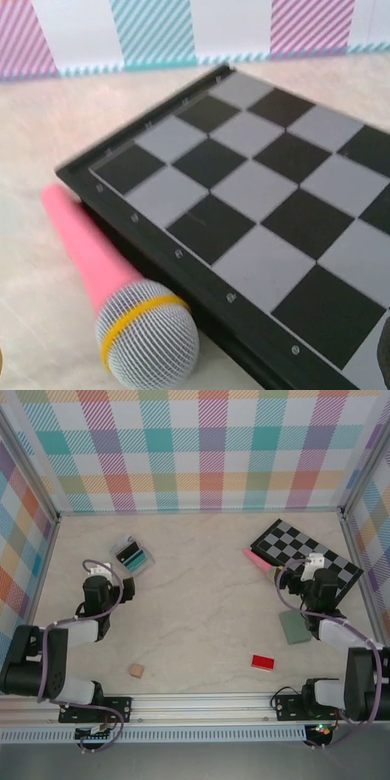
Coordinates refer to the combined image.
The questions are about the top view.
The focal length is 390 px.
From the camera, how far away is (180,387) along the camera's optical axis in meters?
0.210

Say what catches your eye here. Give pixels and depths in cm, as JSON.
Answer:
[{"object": "black-and-grey chessboard", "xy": [299, 196], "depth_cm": 24.0}, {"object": "pink toy microphone", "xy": [111, 290], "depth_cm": 21.0}]

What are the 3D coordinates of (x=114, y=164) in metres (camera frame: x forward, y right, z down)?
(0.277, -0.058, -0.022)

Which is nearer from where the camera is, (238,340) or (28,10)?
(238,340)

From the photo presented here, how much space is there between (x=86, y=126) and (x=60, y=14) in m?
0.151

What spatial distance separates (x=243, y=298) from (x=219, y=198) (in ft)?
0.230

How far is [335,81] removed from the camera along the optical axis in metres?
0.390

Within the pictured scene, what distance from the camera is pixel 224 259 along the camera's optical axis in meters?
0.215

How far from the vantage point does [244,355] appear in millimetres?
208

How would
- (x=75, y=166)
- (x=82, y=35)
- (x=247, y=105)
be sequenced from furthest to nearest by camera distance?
(x=82, y=35) > (x=247, y=105) > (x=75, y=166)

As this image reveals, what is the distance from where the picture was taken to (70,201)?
0.282 meters

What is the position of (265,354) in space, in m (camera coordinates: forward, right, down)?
(0.179, 0.032, 0.074)

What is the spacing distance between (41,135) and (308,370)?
31.7 centimetres

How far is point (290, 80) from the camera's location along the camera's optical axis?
39.7 centimetres

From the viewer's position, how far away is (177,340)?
18.5cm

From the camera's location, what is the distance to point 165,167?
270mm

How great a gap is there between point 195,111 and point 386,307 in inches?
7.64

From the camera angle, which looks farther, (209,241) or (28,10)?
(28,10)
